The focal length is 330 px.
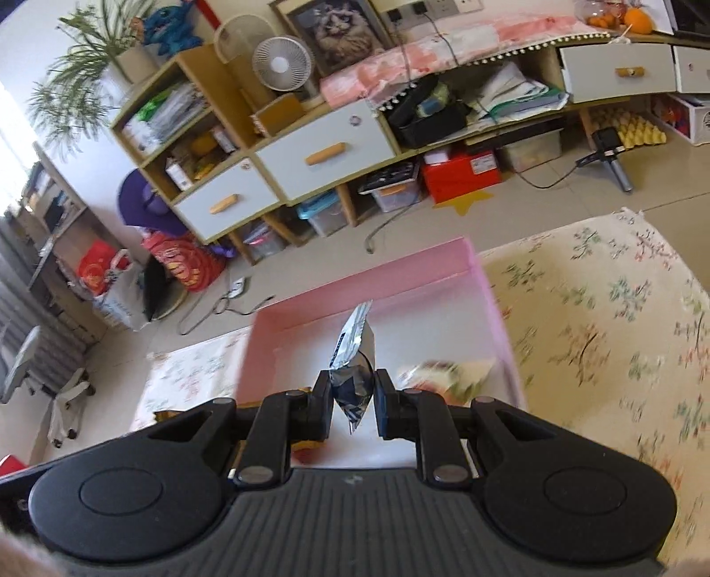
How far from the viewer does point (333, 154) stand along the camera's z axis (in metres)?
0.87

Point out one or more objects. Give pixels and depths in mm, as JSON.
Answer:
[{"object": "pale wrapped snack", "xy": [443, 373], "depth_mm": 207}, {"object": "silver-and-dark foil snack bag", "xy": [355, 355], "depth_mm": 121}, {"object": "floral cloth", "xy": [599, 333], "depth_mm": 212}]

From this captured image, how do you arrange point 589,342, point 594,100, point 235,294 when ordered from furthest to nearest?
point 235,294, point 594,100, point 589,342

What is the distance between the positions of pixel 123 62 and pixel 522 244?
1.19 m

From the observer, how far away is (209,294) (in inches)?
51.40

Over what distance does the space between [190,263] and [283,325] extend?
43.51 inches

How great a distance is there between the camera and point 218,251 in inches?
50.42

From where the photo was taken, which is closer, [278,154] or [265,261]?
[278,154]

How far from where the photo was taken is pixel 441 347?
28.2cm

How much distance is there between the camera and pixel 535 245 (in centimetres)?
30.0

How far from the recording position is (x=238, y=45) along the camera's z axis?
2.584ft

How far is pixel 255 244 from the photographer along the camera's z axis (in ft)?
3.92

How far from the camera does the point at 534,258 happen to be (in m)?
0.29

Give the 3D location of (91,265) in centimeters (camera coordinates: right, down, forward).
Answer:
(-127.9, -17.8, 123.5)

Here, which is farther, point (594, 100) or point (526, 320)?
point (594, 100)

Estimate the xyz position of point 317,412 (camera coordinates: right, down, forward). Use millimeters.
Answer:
(-10, 32, 92)

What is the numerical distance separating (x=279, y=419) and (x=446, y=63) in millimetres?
893

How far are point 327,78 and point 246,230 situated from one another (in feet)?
2.05
